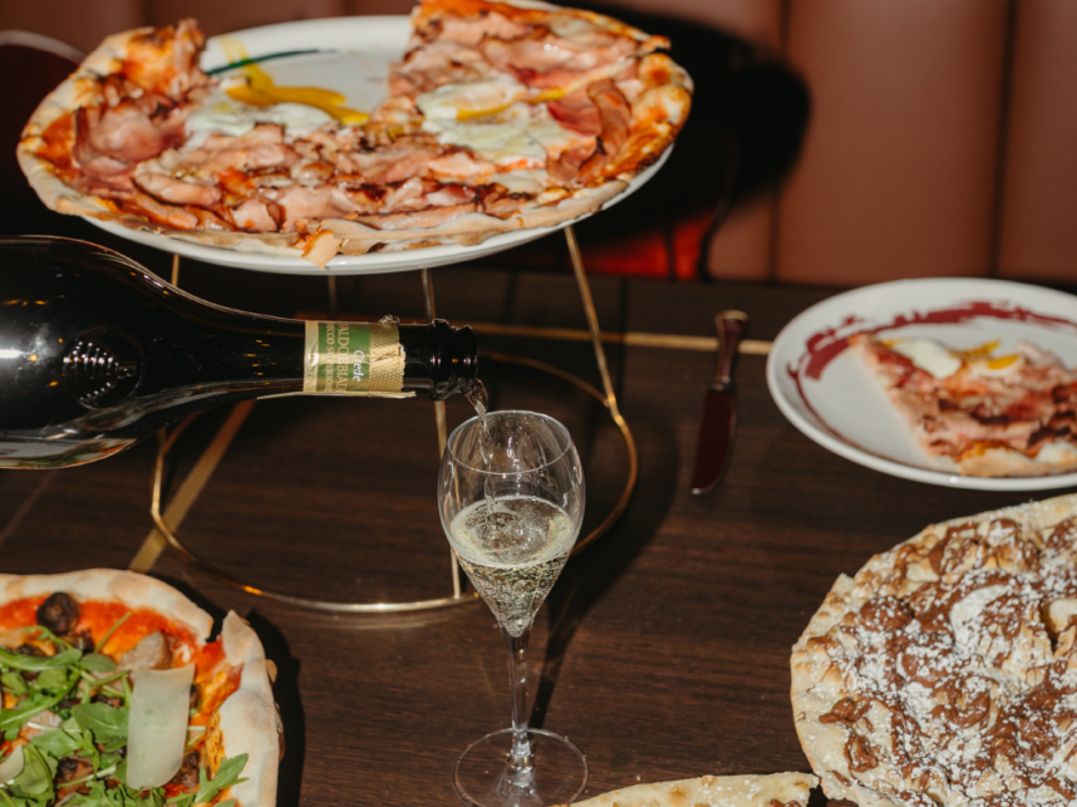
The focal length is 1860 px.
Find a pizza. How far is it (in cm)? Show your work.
Position in the image: (347, 168)
Edge pixels: (23, 163), (687, 107)
Apparent size = √((687 − 23)² + (163 − 107)²) = 666 px
Real size ≈ 35.5 cm
Depth = focal length × real size ÷ apparent size = 1860 × 35.5 ÷ 666 = 99.1 cm
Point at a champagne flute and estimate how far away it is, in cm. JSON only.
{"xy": [516, 576], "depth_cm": 78.6}
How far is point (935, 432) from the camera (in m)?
1.02
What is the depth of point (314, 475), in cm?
103.3
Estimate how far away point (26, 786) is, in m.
0.82
